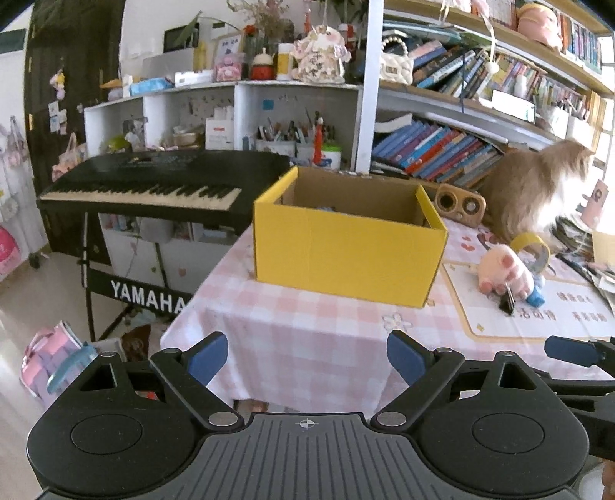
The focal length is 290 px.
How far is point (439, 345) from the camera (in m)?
0.314
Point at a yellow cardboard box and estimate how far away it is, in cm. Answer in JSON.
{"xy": [346, 258], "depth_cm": 35.0}
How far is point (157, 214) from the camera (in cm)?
62.0
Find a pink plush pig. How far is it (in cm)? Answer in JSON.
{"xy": [506, 271], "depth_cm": 37.2}
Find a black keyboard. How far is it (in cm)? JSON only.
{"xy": [154, 185], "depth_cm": 70.3}
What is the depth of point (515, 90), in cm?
60.0
